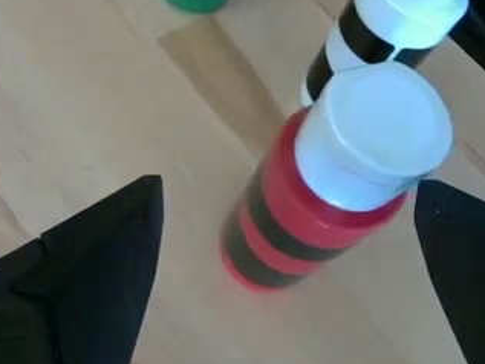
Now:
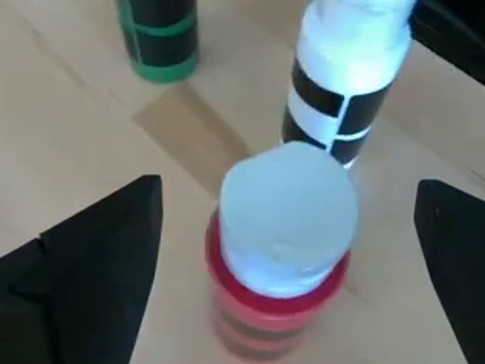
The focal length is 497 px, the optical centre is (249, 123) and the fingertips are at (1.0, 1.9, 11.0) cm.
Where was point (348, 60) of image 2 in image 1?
[411, 10]
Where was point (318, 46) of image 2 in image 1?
out of view
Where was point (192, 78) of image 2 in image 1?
[218, 14]
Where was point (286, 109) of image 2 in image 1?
[320, 57]
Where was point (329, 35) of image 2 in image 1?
out of view
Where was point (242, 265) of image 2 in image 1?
[313, 169]
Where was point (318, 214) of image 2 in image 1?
[414, 131]
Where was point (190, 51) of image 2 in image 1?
out of view
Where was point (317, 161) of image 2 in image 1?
[411, 86]
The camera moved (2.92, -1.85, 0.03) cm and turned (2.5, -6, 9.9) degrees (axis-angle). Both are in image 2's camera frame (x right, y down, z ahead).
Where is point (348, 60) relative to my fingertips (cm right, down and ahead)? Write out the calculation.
Same point in image 1: (411, 10)
Lens distortion: small
With the camera's turn undone = (411, 10) rotated by (-2.5, 6, -9.9) degrees = (448, -3)
Shift in x = 448 - 348 = 100 px
Pixels from centre = 448 - 249 = 199 px
Depth = (focal length × move right - pixels from centre × move ahead) / shift = (497 × 2.92 - 199 × 0.03) / 100 = (1451.24 - 5.97) / 100 = 1445.27 / 100 = 14.5 cm
Right of the camera = (x - centre x) × depth / focal length = (348 - 249) × 14.5 / 497 = 2.9 cm
Down from the camera = (y - centre y) × depth / focal length = (60 - 123) × 14.5 / 497 = -1.8 cm
Offset = (right, down, depth) - fingertips = (2.9, -1.8, 14.5) - (1.0, 1.9, 11.0) = (1.9, -3.7, 3.5) cm
Between the fingers? no
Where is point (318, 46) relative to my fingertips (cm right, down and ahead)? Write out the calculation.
Same point in image 1: out of view, so can't triangulate
Estimated depth ≈ 14.7 cm
Right of the camera = (x - centre x) × depth / focal length = (318 - 249) × 14.7 / 497 = 2.0 cm
Down from the camera = (y - centre y) × depth / focal length = (46 - 123) × 14.7 / 497 = -2.3 cm
Offset = (right, down, depth) - fingertips = (2.0, -2.3, 14.7) - (1.0, 1.9, 11.0) = (1.0, -4.2, 3.7) cm
Between the fingers? no
